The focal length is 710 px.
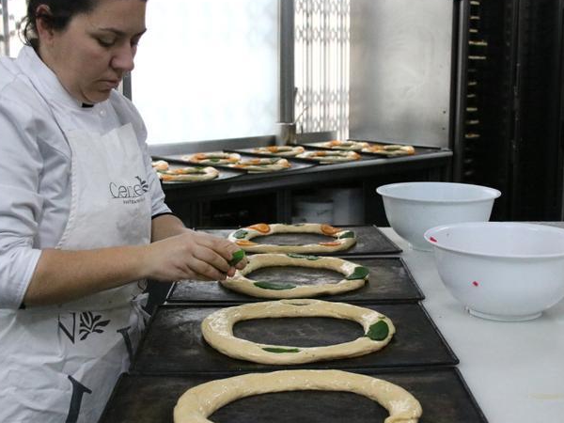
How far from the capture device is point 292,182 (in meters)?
3.58

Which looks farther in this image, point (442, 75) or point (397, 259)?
point (442, 75)

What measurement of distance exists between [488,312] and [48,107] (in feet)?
3.40

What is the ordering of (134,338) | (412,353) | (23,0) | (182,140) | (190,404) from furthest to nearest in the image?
(182,140) → (23,0) → (134,338) → (412,353) → (190,404)

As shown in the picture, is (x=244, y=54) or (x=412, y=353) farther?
(x=244, y=54)

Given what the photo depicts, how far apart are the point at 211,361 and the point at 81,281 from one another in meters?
0.30

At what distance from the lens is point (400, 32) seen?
480cm

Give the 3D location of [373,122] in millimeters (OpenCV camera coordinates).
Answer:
(654, -634, 5030)

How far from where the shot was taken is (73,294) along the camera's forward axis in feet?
4.62

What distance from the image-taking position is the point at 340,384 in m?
1.20

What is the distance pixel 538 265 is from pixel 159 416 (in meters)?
0.81

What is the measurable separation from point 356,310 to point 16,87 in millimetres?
845

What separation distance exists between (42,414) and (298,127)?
11.6 feet

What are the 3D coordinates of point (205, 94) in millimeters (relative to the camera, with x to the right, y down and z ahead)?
(-468, -717, 4359)

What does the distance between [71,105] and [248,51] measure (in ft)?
10.0

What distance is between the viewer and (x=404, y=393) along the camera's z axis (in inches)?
44.4

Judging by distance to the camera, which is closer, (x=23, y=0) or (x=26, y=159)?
(x=26, y=159)

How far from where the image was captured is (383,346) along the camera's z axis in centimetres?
136

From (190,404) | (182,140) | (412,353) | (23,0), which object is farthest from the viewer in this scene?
(182,140)

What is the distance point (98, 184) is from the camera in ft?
5.11

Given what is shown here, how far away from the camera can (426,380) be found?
1.21 meters

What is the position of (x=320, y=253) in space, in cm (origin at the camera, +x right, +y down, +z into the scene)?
(11, 12, 203)

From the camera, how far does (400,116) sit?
16.0 feet
